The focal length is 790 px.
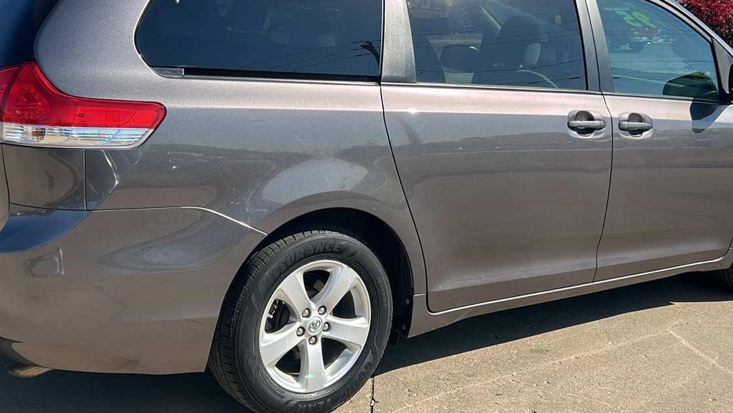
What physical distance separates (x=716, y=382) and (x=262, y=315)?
212cm

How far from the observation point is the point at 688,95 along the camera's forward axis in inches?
162

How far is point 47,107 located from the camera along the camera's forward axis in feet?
8.07

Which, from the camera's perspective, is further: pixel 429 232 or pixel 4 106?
pixel 429 232

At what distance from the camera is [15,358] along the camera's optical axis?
2664mm

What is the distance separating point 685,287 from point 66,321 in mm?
3802

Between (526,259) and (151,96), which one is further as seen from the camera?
(526,259)

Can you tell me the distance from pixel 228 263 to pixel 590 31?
6.98ft

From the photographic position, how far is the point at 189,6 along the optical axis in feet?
8.86

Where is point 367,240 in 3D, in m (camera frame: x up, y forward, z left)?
(-0.14, 3.18, 0.00)

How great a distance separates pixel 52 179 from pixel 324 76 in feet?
3.35

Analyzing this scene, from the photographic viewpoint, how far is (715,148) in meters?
4.09

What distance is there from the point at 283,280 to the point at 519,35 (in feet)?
5.20

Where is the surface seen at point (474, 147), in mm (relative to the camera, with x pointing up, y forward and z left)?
(240, 3233, -443)

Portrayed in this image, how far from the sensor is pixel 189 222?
2.62 m

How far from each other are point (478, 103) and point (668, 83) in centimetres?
136

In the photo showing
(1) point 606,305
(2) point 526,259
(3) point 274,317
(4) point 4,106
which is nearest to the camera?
(4) point 4,106

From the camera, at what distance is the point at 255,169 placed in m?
2.71

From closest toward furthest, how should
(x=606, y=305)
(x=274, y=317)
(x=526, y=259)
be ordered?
1. (x=274, y=317)
2. (x=526, y=259)
3. (x=606, y=305)

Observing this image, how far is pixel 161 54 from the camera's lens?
2.62 meters

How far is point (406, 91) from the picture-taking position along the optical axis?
3.10m

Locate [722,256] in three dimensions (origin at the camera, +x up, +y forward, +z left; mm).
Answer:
(-277, 4401, -1980)

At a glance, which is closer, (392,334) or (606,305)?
(392,334)
